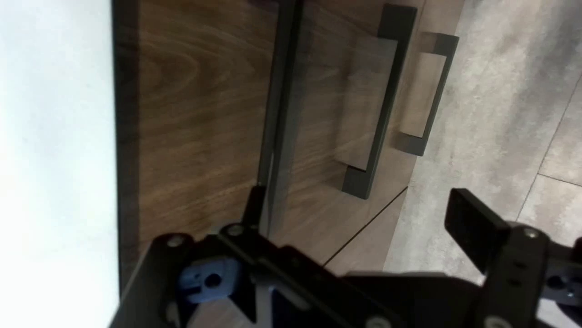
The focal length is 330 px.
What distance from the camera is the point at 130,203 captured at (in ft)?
0.534

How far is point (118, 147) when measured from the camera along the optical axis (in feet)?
0.488

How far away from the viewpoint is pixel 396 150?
628mm

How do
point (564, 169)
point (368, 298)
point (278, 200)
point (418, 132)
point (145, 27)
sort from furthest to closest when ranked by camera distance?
point (564, 169)
point (418, 132)
point (278, 200)
point (145, 27)
point (368, 298)

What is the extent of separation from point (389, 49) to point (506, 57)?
52.5 centimetres

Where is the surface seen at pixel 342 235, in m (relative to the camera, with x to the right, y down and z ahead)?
(0.073, 0.106, 0.499)

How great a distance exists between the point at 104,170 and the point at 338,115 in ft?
0.817

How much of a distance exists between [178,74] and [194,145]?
0.132 ft

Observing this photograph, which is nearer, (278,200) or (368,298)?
(368,298)

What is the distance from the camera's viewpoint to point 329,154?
36.0cm

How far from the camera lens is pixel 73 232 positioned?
13.6cm

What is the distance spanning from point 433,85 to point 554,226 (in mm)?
464

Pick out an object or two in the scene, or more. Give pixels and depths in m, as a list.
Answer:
- top drawer (199, 114): 0.183 m

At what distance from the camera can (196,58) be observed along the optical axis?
0.169 metres

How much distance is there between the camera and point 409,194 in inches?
37.19

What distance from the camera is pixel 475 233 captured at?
13.4 centimetres

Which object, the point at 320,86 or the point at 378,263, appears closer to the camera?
the point at 320,86

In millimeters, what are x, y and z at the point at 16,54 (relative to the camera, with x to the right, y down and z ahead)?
(-84, -34, 101)
